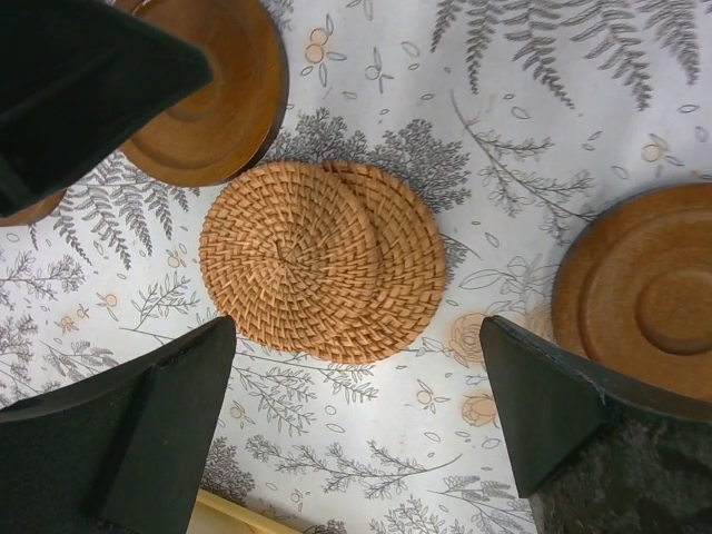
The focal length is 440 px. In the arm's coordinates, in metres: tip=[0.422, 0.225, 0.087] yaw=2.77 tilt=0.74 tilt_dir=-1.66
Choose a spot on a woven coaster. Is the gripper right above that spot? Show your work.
Woven coaster: at (290, 253)
Going straight down, the gripper lands at: (396, 285)
Error right in the picture ≈ -0.053 m
Error up in the picture ≈ 0.016 m
Picture right, in the arm's axes = (cos(yaw), sin(yaw)) = (cos(2.77), sin(2.77)) = (-0.932, 0.363)
Picture up, in the arm's axes = (-sin(yaw), cos(yaw)) = (-0.363, -0.932)
Move = error right * picture right + error up * picture up = -0.053 * (-0.932, 0.363) + 0.016 * (-0.363, -0.932) = (0.044, -0.034) m
New position = tip + move = (0.422, 0.225) + (0.044, -0.034) = (0.466, 0.191) m
Distance to move = sqrt(0.044^2 + (-0.034)^2) = 0.056 m
Lined up (within 0.02 m)? 0.056 >= 0.02, so no
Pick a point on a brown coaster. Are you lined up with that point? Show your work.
Brown coaster: at (631, 306)
Going straight down, the gripper lands at: (396, 285)
Error right in the picture ≈ 0.107 m
Error up in the picture ≈ -0.005 m
Picture right, in the arm's axes = (cos(yaw), sin(yaw)) = (cos(2.77), sin(2.77)) = (-0.932, 0.363)
Picture up, in the arm's axes = (-sin(yaw), cos(yaw)) = (-0.363, -0.932)
Move = error right * picture right + error up * picture up = 0.107 * (-0.932, 0.363) + (-0.005) * (-0.363, -0.932) = (-0.098, 0.044) m
New position = tip + move = (0.422, 0.225) + (-0.098, 0.044) = (0.324, 0.269) m
Distance to move = sqrt((-0.098)^2 + 0.044^2) = 0.107 m
Lined up (within 0.02 m)? 0.107 >= 0.02, so no
